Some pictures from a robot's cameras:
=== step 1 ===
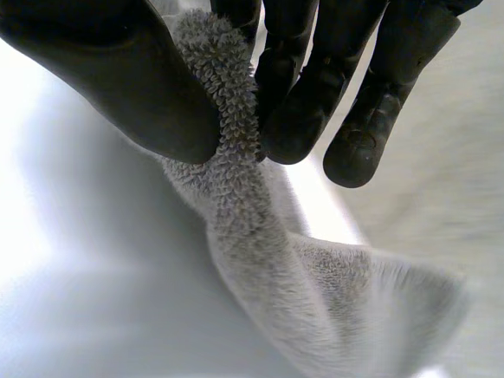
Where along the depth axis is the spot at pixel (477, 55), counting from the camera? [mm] 579
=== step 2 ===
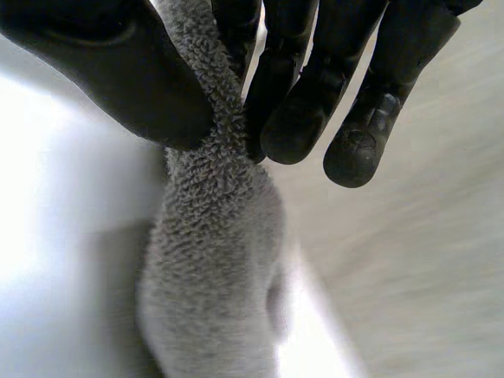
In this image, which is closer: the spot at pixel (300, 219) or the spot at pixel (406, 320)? spot at pixel (406, 320)
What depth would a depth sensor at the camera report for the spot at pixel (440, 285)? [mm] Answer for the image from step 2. 550
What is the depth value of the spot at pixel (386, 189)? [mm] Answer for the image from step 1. 634
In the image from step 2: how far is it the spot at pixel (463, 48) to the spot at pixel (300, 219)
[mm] 435
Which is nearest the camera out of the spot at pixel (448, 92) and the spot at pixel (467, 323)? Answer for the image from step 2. spot at pixel (467, 323)
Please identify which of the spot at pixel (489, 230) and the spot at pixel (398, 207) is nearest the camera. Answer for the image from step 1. spot at pixel (489, 230)
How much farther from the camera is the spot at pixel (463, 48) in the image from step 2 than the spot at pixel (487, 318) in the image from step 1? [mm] 109
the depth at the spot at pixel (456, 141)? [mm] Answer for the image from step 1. 577
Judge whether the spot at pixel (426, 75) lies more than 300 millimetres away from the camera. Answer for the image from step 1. Yes
